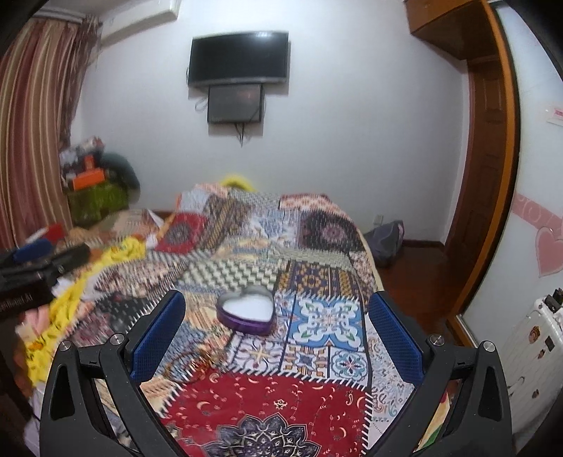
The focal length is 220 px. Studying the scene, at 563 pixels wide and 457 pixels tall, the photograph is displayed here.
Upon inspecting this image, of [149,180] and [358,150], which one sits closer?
[358,150]

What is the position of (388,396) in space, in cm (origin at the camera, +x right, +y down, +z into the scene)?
(16.0, 23.0, 20.7)

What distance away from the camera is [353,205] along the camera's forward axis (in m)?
1.708

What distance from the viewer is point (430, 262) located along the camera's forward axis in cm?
162.8

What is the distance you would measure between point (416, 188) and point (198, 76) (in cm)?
201.7

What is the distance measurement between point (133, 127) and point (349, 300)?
6.535 feet

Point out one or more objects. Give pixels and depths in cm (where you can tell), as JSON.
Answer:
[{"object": "patchwork bedspread", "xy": [309, 281], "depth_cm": 46.9}, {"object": "white suitcase", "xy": [527, 358]}, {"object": "purple heart-shaped box", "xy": [245, 313], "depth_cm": 33.5}, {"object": "wall television", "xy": [239, 58], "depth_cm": 117.1}, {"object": "wooden door", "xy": [488, 168]}, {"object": "bag", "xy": [387, 239], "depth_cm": 149.0}]

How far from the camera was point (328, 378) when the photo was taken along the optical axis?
0.230 metres

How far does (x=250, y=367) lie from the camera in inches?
9.84

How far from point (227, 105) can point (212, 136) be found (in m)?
0.277

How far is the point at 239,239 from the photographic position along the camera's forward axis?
0.740 meters

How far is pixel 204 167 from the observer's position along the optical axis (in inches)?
62.85

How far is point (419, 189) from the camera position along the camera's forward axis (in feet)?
5.267

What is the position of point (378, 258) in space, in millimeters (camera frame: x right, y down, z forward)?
(777, 198, 1477)

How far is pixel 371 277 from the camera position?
0.584m

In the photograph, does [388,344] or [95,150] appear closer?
[388,344]

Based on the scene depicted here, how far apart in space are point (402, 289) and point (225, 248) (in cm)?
130.0

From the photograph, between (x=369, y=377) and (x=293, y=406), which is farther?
(x=369, y=377)
